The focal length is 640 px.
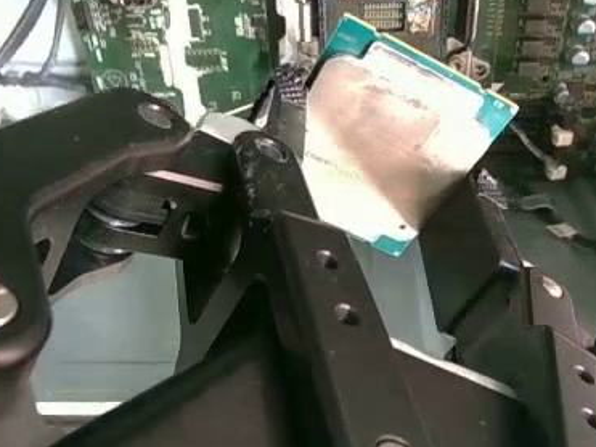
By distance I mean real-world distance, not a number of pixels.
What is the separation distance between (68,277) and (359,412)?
0.171 ft

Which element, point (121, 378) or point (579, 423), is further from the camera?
point (121, 378)

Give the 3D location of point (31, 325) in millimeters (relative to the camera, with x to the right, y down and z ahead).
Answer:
(-26, 10, 63)

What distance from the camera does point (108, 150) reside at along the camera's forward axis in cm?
9.2

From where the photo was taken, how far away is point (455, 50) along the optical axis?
11.45 inches

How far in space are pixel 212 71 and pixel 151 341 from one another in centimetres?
13.1

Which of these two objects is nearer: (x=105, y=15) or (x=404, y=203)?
(x=404, y=203)

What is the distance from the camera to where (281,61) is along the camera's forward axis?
28.9 centimetres

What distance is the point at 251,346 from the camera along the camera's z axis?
0.078m

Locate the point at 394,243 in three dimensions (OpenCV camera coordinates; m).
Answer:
(0.024, 0.005, 0.161)

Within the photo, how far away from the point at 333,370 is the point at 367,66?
80mm

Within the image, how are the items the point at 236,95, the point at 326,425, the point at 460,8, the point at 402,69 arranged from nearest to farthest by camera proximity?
the point at 326,425
the point at 402,69
the point at 460,8
the point at 236,95

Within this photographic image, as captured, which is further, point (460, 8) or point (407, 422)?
point (460, 8)

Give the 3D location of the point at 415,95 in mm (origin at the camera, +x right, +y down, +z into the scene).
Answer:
(25, -27, 135)

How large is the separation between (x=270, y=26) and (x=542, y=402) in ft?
0.795

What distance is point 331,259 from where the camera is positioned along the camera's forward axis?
89 millimetres

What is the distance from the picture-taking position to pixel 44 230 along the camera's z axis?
0.271 ft

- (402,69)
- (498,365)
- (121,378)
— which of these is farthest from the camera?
(121,378)

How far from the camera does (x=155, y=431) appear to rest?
0.205 feet

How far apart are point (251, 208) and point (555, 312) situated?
56 mm

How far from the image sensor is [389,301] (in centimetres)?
27.4

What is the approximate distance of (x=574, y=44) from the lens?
0.942 ft
